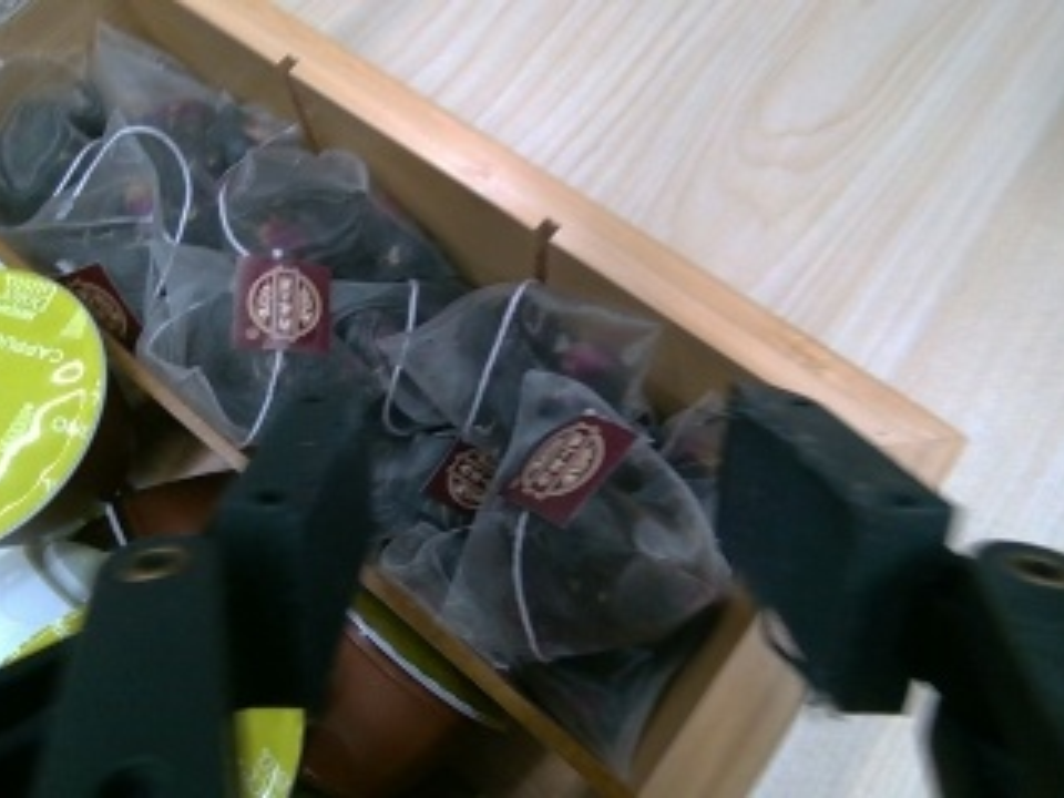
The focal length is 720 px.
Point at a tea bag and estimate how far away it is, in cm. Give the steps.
Location: (590, 566)
Edges: (485, 503), (723, 590)
Apparent span = √((723 - 485)² + (590 - 503)²) = 253 px
Real span ≈ 4.5 cm
Depth = focal length × real span / apparent span = 720 × 4.5 / 253 = 12.8 cm
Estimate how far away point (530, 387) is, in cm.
14.8
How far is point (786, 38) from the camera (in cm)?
24.5
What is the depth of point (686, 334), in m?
0.129
